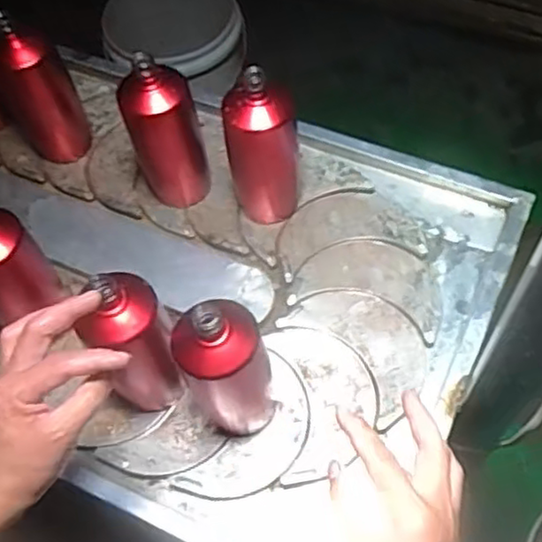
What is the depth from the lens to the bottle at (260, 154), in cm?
80.0
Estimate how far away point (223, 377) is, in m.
0.642
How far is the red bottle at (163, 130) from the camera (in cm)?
82.6
